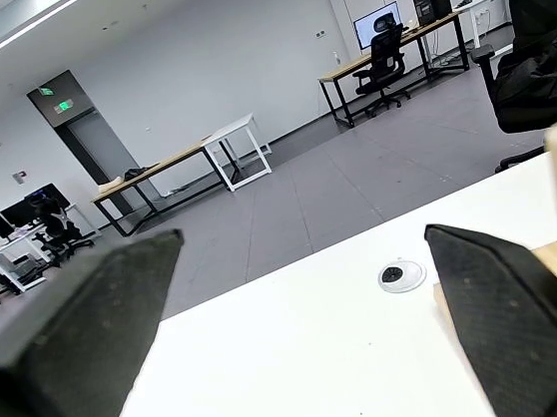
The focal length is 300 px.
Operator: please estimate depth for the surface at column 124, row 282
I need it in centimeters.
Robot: 6.9 cm
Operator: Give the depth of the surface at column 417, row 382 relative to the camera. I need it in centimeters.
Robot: 27.0 cm
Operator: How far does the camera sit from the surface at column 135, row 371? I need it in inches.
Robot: 2.8 in
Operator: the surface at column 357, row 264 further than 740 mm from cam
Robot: no
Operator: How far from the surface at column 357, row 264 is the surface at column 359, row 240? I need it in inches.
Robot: 2.5 in
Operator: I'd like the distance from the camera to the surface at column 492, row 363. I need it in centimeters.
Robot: 6.5 cm
